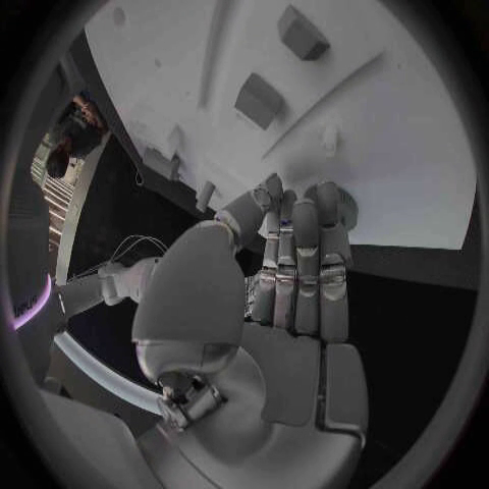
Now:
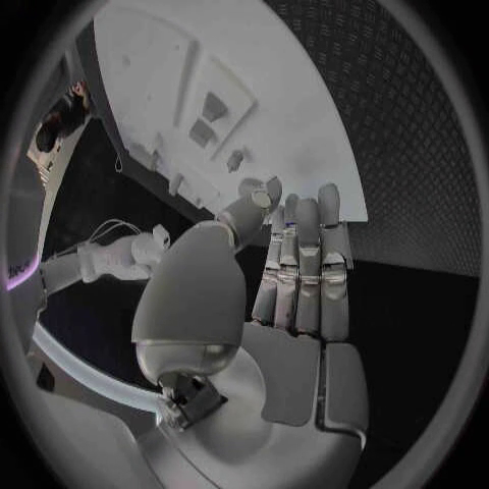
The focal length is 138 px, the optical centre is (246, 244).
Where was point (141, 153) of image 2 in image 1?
[157, 159]
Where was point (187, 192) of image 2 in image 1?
[220, 204]
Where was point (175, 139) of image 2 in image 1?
[202, 131]
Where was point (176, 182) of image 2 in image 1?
[205, 193]
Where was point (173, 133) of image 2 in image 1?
[199, 123]
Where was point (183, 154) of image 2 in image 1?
[215, 153]
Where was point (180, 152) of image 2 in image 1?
[210, 151]
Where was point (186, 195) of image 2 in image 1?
[218, 207]
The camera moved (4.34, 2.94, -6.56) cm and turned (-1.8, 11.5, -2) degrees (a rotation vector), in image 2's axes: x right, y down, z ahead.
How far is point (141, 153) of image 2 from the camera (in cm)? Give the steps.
In image 1: (157, 159)
Lens distortion: too large to triangulate
Depth by eye ≈ 21.2 cm
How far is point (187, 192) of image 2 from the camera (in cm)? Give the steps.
In image 1: (220, 204)
Lens distortion: too large to triangulate
Depth by eye ≈ 31.3 cm
